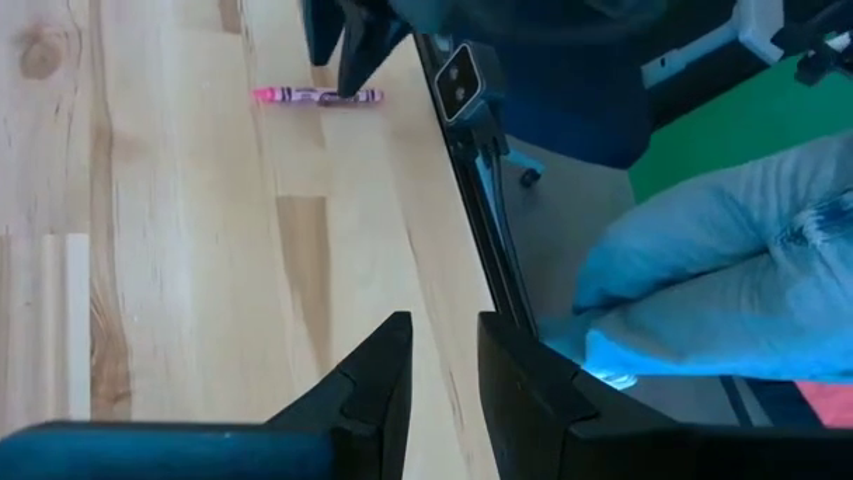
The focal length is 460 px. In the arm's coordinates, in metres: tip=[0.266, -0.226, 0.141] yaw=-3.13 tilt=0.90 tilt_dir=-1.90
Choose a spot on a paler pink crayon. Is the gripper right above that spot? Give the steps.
Paler pink crayon: pixel (284, 93)
Spot straight below the gripper: (312, 420)
Gap right in the image ~ -0.043 m
Gap up in the image ~ 0.202 m
Image right, in the arm's axes = (cos(yaw), sin(yaw)) = (cos(-3.13), sin(-3.13)) = (-1.000, -0.012)
Image up, in the arm's axes = (-sin(yaw), cos(yaw)) = (0.012, -1.000)
Move = gap right * image right + gap up * image up = -0.043 * (-1.000, -0.012) + 0.202 * (0.012, -1.000) = (0.045, -0.201) m
Target = tip + move = (0.266, -0.226) + (0.045, -0.201) = (0.311, -0.427) m
Distance to move = sqrt(0.045**2 + (-0.201)**2) = 0.206 m
Lined up (within 0.02 m)? 0.206 >= 0.02, so no
